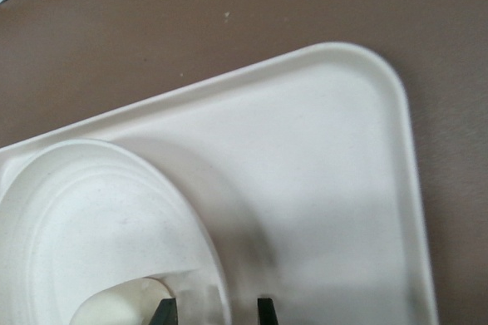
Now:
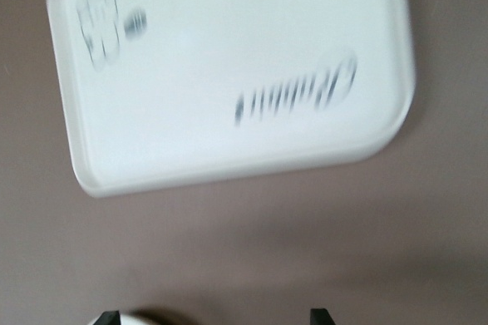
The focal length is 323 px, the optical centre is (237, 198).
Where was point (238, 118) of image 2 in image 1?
out of view
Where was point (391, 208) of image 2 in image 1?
out of view
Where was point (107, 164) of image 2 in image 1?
out of view
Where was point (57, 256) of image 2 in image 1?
out of view
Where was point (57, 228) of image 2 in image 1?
out of view
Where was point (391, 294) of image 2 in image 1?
out of view
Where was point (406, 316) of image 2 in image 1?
out of view
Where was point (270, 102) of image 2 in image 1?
out of view
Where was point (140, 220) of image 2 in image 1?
out of view
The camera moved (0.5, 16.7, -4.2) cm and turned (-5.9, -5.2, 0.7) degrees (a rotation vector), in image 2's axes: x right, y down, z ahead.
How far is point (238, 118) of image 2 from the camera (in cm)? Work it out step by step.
In image 1: out of view, so can't triangulate
Estimated depth ≈ 23.1 cm
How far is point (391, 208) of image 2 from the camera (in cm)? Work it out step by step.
In image 1: out of view, so can't triangulate
Estimated depth ≈ 19.1 cm
